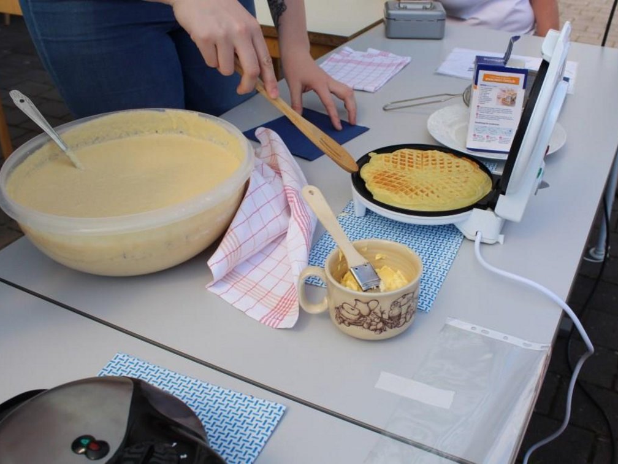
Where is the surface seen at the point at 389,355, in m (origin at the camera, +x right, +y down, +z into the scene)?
(0.10, 0.15, 0.71)

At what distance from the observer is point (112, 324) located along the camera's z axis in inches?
29.8

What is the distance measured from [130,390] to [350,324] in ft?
0.96

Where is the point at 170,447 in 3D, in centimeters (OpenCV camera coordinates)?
(-11, 17, 45)

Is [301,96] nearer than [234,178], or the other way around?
[234,178]

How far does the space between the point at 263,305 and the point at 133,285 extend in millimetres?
196

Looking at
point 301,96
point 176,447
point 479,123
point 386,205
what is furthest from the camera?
point 301,96

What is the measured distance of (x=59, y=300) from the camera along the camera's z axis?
2.61 feet

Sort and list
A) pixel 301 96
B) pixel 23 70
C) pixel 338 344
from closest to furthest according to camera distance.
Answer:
pixel 338 344, pixel 301 96, pixel 23 70

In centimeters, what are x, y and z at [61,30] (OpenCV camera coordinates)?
(-48, -39, 111)

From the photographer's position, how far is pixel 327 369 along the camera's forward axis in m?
0.69

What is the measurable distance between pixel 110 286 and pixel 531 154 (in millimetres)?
627

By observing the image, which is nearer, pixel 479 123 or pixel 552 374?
pixel 479 123

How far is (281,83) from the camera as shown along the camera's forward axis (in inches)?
58.2

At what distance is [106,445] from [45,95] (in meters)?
3.58

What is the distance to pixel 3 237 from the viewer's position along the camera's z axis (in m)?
2.31

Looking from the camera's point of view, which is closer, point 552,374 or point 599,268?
point 552,374

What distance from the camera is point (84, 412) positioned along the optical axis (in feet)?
1.54

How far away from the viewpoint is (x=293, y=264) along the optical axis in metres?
0.81

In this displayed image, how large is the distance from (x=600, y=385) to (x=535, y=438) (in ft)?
0.98

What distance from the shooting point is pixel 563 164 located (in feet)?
3.61

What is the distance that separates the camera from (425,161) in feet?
3.25

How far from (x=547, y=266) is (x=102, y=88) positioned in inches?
36.1
